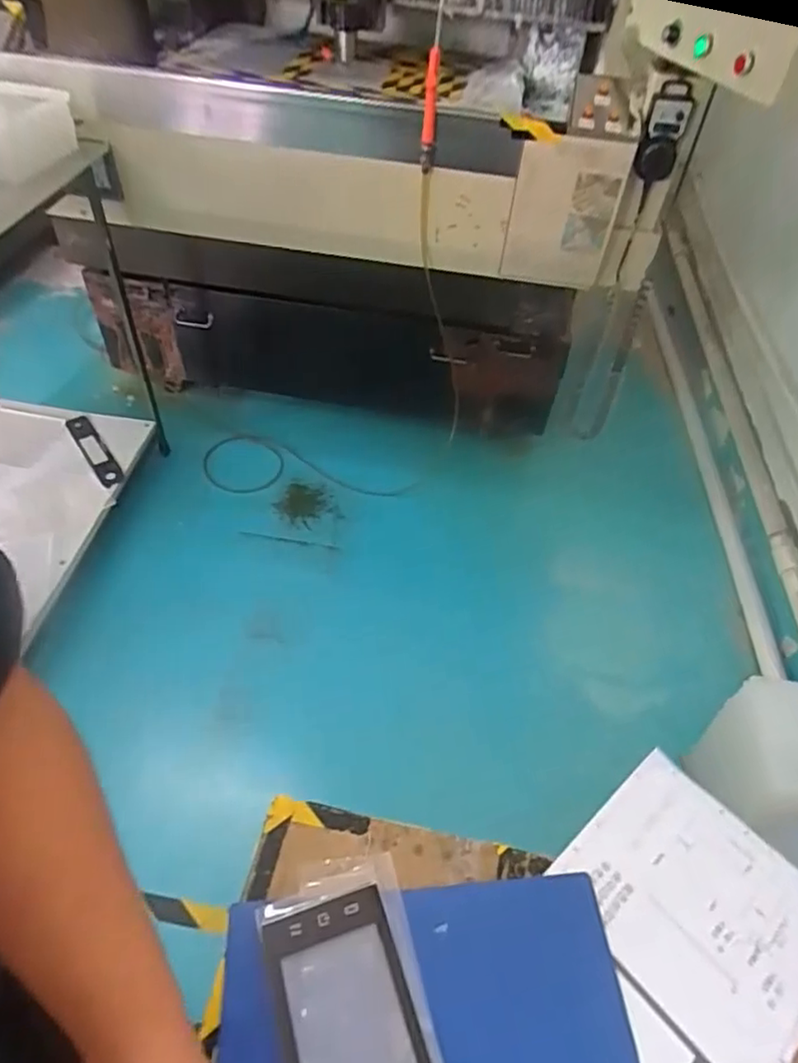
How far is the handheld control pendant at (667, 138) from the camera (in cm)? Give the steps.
Edge pixels: (682, 79), (645, 185)
Real size ≈ 21.6 cm
Size in pixels = √((682 - 645)² + (185 - 79)²) = 112 px
Focal length ≈ 620 px
Distance = focal length · real size / size in pixels = 620 · 21.6 / 112 = 119.6 cm
